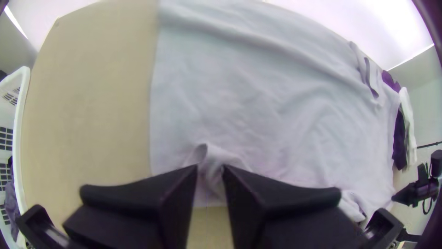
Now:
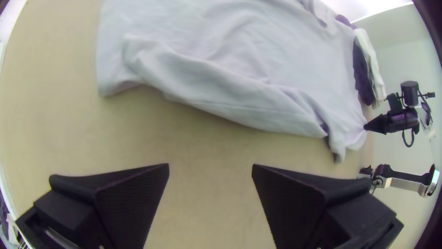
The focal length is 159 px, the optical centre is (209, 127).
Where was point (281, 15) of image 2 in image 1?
[345, 96]
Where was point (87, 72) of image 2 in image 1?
[140, 171]
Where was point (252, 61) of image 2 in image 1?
[317, 168]
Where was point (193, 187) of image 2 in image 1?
out of view
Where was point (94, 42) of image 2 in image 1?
[147, 131]
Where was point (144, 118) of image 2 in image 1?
[207, 232]
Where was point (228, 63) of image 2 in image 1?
[296, 176]
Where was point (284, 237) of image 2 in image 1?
on the gripper
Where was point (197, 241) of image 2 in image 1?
out of view
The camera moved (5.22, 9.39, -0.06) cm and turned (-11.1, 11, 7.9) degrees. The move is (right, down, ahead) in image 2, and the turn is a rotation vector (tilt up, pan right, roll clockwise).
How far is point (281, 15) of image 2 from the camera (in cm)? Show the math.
In image 1: (345, 96)
Lens distortion: too large to triangulate
Depth by eye ≈ 24.0 cm
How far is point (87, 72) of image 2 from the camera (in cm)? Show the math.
In image 1: (140, 171)
Lens distortion: too large to triangulate
Depth by eye ≈ 13.9 cm
